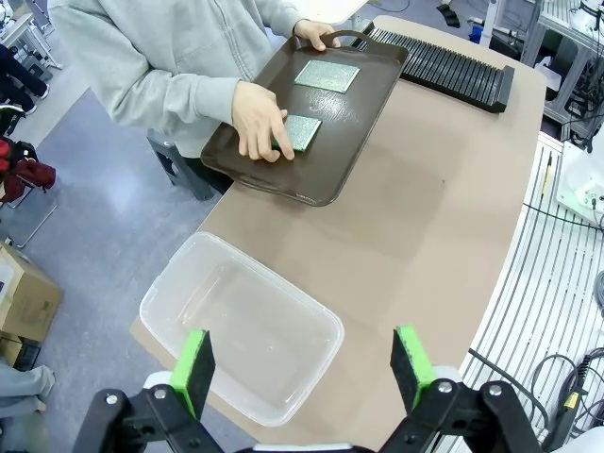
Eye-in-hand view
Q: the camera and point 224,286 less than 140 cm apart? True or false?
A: true
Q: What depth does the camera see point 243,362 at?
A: About 58.2 cm from the camera.
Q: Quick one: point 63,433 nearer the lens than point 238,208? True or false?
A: false
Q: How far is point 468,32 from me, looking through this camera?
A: I'd say 224.6 cm.
